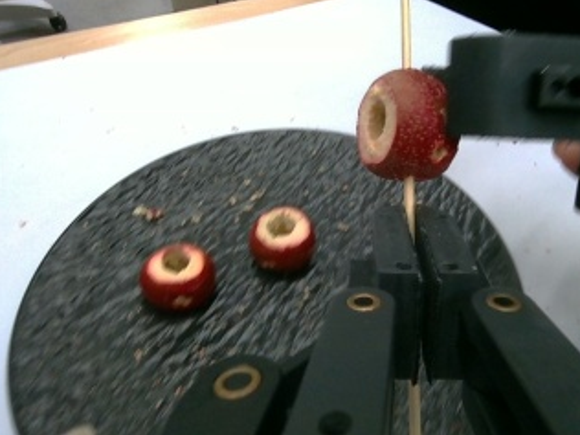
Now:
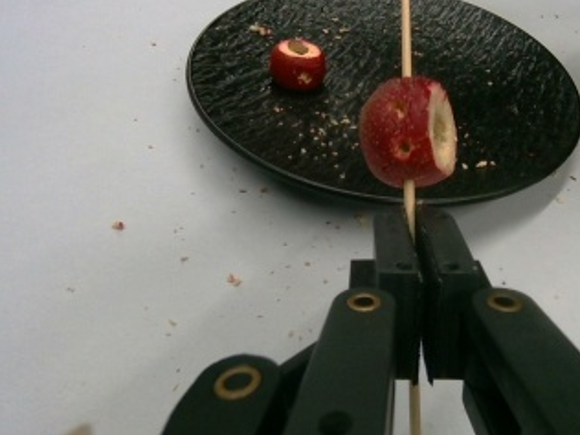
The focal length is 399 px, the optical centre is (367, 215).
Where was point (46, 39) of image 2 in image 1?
out of view
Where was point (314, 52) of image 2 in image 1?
[195, 266]
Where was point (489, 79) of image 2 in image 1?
hidden
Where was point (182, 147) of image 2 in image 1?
[6, 415]
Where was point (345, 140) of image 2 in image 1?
hidden
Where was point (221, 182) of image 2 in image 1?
out of view
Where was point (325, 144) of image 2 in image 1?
hidden
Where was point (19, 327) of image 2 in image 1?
out of view
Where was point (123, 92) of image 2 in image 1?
out of view
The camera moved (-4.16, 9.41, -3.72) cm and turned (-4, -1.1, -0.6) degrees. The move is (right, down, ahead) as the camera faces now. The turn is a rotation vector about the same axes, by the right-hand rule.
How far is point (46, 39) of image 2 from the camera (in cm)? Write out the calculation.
Match in image 1: out of view, so can't triangulate
Depth: about 23.5 cm
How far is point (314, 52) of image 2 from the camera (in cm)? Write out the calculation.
Match in image 1: (195, 266)
Lens distortion: small
Corrected for the turn = (195, 266) rotated by (4, 1.1, 0.6) degrees = (205, 236)
Disparity in y = 236 - 52 = 184 px
Pixels from centre = 236 - 215 = 21 px
Depth = (focal length * move down - pixels from centre * move ahead) / disparity = (399 * 9.41 - 21 * (-3.72)) / 184 = (3754.59 - (-78.12)) / 184 = 3832.71 / 184 = 20.8 cm
